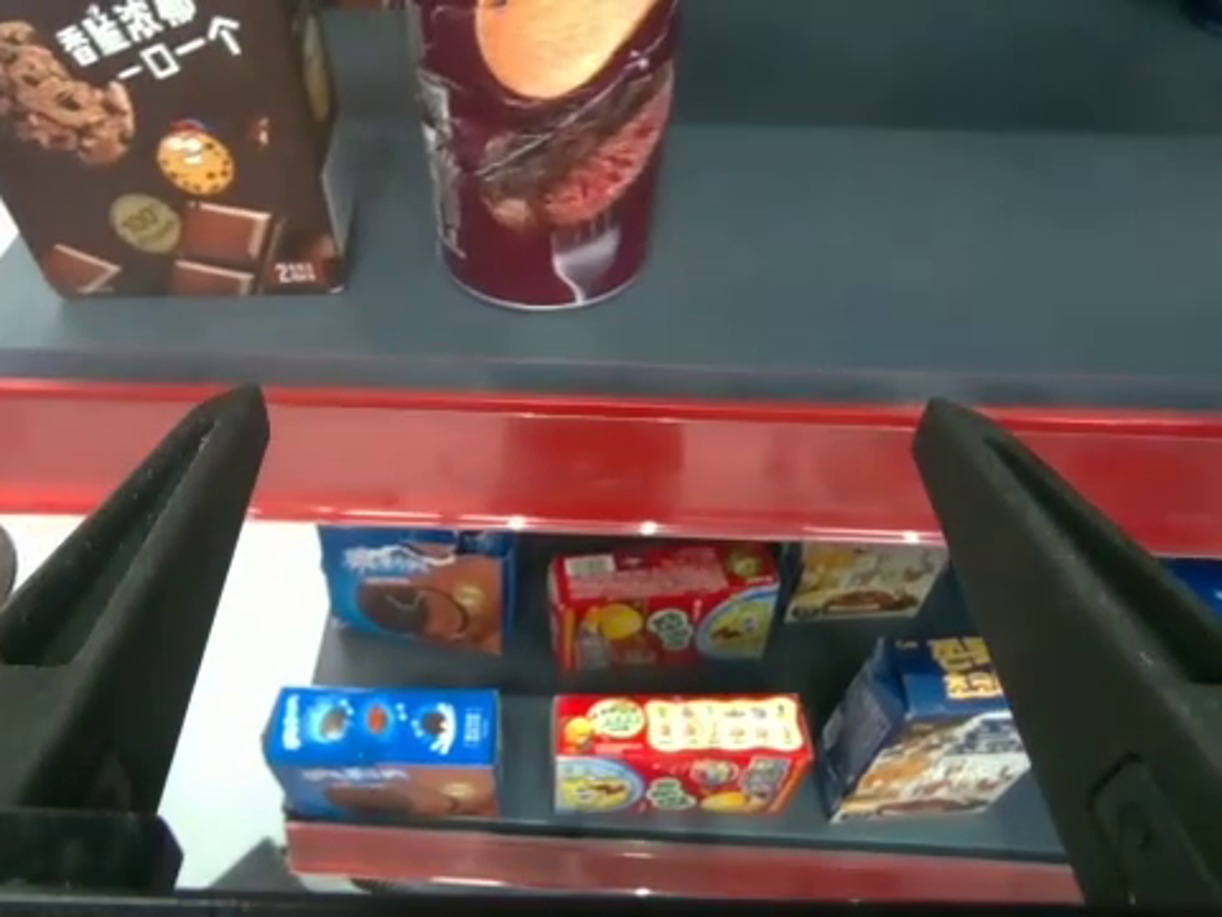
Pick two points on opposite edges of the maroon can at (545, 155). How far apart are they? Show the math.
True size ≈ 6.0 cm
Opposite edges: (431, 155), (660, 155)
Size in pixels = 660 − 431 = 229 px
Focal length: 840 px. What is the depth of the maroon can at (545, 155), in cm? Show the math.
Depth = focal length × true size ÷ size in pixels = 840 × 6.0 ÷ 229 = 22.0 cm
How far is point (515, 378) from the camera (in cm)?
23.3
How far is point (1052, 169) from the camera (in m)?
0.301
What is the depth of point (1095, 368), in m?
0.238
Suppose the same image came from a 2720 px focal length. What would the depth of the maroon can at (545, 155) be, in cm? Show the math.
Depth = focal length × true size ÷ size in pixels = 2720 × 6.0 ÷ 229 = 71.3 cm
